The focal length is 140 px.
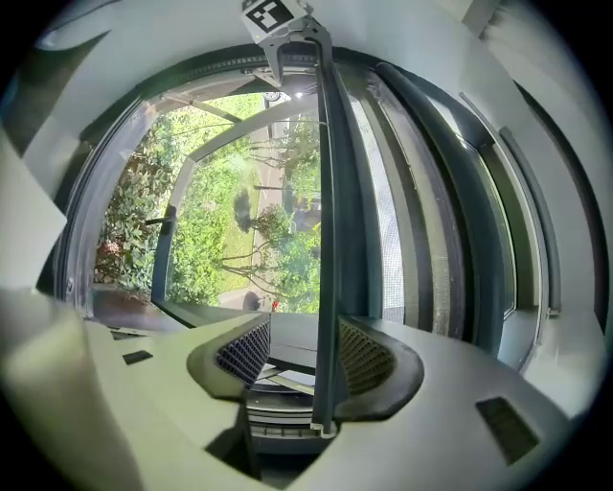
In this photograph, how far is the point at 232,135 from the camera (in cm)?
44.4

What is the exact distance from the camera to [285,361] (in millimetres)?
189

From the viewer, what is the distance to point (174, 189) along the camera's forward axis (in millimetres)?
459

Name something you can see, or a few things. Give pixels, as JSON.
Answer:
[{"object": "bar", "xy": [328, 288]}]

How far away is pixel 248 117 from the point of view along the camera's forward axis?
391 millimetres

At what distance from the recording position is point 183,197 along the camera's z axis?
0.504 meters

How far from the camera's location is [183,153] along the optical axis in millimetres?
571
